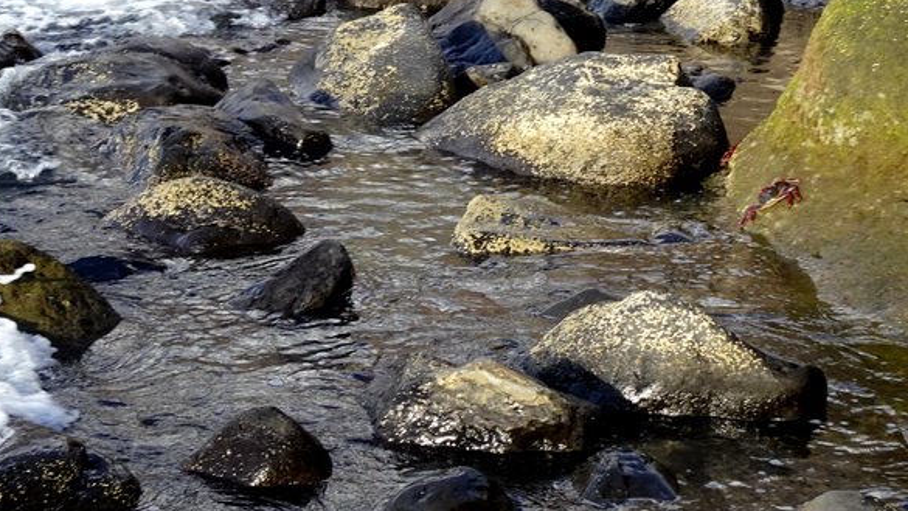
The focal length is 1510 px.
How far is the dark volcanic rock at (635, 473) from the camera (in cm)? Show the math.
Opposite edges: (581, 486), (674, 484)
True span ≈ 27.3 cm
Span in pixels = √((674 - 581)² + (486 - 484)²) = 93 px
Distance from the camera = focal length × true span / span in pixels = 1510 × 27.3 / 93 = 443.3 cm
